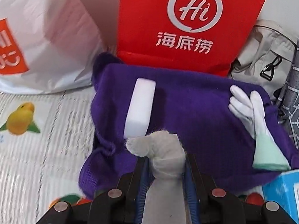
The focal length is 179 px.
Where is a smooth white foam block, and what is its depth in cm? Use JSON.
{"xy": [139, 110], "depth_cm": 22.8}
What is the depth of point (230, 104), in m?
0.329
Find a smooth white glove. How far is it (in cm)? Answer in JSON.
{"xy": [250, 106], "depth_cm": 29.7}
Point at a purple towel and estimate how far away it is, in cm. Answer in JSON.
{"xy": [197, 115], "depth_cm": 31.0}
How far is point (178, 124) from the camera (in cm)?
29.1
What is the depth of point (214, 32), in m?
0.266
